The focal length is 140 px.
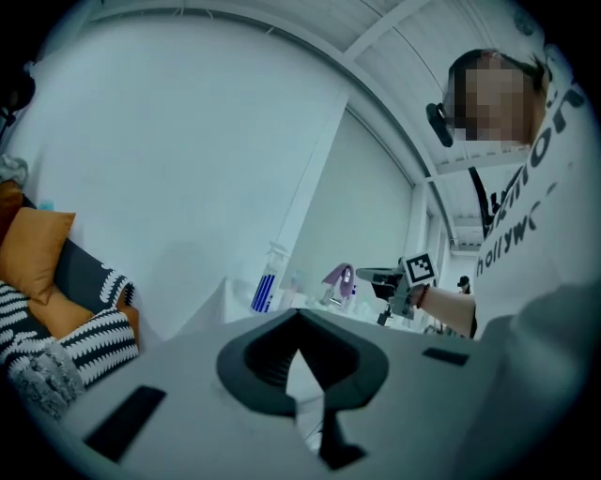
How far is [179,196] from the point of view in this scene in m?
0.450

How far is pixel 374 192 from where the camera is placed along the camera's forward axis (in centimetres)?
121.1

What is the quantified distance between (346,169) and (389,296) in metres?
1.044

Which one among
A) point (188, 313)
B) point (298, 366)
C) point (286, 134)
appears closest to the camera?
point (298, 366)

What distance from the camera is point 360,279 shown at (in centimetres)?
118.0

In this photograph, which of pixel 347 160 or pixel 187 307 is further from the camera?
pixel 347 160

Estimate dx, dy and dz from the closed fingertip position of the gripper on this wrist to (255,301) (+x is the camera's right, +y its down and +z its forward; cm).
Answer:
(-14.0, 14.7, 31.3)

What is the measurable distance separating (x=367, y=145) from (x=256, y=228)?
4.491 feet

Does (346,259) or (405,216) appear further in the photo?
(405,216)

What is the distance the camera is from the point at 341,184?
1023 millimetres

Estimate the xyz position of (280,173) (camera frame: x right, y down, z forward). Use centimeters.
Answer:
(-7.9, -30.9, 63.2)

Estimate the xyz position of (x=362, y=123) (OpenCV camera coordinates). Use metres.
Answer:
(0.670, -1.185, 1.129)

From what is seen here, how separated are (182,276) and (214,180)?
0.407m

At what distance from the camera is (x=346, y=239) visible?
1.063 m

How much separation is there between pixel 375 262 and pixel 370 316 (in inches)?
23.80

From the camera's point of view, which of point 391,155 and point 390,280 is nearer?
point 390,280

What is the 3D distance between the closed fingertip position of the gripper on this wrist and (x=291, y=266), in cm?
76.8

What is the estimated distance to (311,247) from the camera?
925 mm

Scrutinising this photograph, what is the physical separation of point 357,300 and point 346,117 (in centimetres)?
172.3

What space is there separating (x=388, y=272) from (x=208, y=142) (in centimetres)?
79.4

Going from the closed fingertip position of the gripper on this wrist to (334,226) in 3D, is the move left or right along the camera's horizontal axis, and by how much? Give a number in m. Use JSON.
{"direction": "right", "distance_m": 0.265}

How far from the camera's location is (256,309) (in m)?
0.417

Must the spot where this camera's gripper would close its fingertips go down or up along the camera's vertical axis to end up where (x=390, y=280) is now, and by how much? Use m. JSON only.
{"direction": "down", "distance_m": 0.043}

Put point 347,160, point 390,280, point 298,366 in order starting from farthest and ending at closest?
point 347,160
point 390,280
point 298,366

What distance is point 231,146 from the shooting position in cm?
52.6

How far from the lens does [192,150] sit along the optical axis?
1.494ft

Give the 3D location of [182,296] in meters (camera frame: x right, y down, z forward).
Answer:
(-0.463, 0.235, 0.459)
